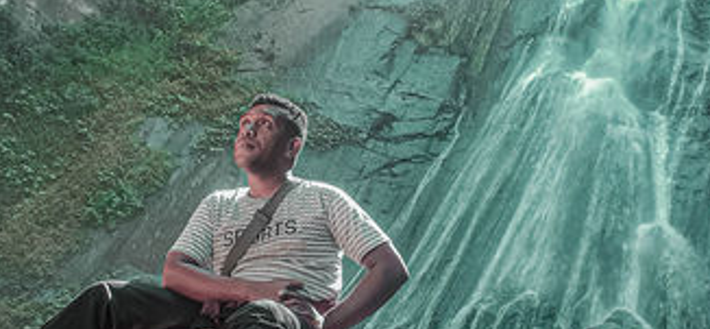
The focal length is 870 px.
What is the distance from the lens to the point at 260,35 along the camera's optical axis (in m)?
12.6

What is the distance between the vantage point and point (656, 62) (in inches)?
478

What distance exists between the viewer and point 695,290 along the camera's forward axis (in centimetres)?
975

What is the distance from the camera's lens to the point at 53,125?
35.2 feet

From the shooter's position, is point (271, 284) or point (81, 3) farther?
point (81, 3)

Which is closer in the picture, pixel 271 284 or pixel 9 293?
pixel 271 284

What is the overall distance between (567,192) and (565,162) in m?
0.48

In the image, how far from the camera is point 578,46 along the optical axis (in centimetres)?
1257

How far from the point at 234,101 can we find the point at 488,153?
11.3 feet

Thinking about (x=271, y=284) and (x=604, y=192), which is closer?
(x=271, y=284)

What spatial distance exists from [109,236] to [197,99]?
7.83 ft

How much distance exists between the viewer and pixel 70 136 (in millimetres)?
10725

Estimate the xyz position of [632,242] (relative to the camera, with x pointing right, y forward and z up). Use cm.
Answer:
(321, 1022, -91)

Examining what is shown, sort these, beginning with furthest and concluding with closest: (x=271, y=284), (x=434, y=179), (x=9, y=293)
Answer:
(x=434, y=179), (x=9, y=293), (x=271, y=284)

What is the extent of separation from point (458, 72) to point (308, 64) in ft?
6.96

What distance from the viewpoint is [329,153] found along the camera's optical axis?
1140 centimetres

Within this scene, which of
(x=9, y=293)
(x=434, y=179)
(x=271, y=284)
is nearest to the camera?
(x=271, y=284)

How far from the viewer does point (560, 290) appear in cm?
975

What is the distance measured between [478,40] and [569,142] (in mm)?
2276

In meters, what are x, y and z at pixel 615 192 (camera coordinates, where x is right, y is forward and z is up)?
(3.16, 10.74, -0.35)

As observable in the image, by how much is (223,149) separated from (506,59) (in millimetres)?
4326

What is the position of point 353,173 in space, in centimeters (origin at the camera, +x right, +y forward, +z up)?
(-2, 1127, -11)

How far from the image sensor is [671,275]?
990 cm
